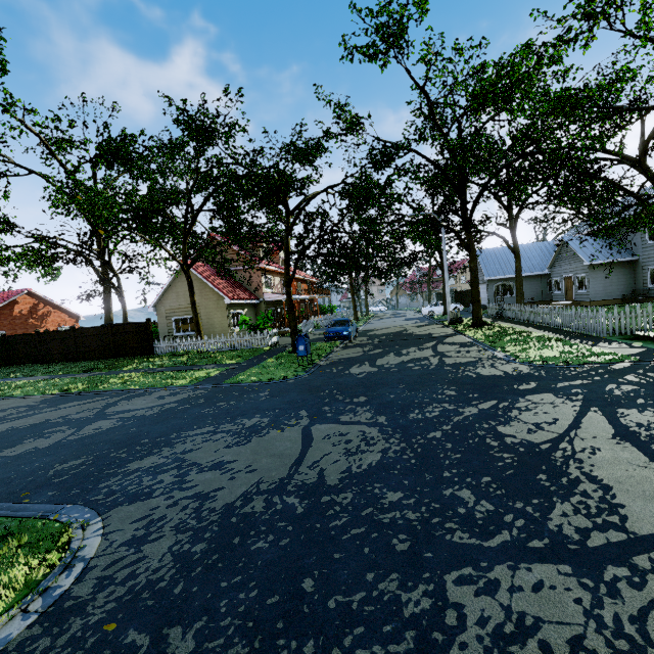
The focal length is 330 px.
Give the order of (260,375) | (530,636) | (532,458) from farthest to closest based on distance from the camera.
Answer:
(260,375) → (532,458) → (530,636)

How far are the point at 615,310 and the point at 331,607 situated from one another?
15269 millimetres

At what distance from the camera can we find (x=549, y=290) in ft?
108

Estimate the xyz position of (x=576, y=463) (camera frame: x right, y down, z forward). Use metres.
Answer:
(3.25, 1.78, 4.26)

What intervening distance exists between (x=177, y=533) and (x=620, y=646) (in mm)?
3903

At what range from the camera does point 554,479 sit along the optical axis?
396 cm

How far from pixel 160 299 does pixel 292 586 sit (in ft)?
85.9

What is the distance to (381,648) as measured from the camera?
224cm

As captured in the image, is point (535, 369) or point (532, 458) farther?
point (535, 369)

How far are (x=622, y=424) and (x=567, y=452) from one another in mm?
1544

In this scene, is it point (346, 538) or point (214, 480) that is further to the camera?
point (214, 480)

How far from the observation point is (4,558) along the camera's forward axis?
3463 millimetres

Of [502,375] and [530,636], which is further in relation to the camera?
[502,375]

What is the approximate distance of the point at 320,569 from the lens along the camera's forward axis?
2.96 metres

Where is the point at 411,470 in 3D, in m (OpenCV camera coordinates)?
(1.16, 1.97, 4.50)

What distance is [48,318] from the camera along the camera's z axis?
3509 cm

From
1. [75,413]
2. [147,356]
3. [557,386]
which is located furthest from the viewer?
[147,356]

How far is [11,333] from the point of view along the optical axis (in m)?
31.6

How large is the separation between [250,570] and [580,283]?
3181cm

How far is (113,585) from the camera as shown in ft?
9.94

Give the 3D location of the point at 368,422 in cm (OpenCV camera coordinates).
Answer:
(82, 189, 645)

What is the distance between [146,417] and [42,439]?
2096 millimetres

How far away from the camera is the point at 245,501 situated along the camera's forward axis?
4.17m
